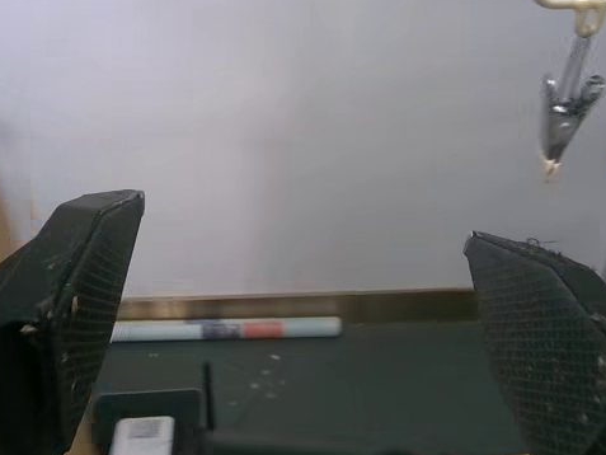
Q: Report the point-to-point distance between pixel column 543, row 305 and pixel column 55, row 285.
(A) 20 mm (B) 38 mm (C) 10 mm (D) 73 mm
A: (D) 73 mm
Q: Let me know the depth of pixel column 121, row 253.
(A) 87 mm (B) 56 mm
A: (A) 87 mm
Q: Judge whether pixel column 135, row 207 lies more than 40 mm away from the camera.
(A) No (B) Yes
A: (B) Yes
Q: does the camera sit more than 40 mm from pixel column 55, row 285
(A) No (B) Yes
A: (B) Yes
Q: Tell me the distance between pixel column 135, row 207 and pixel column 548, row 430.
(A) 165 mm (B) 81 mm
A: (B) 81 mm
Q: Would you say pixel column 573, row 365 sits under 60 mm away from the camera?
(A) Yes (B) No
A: (B) No
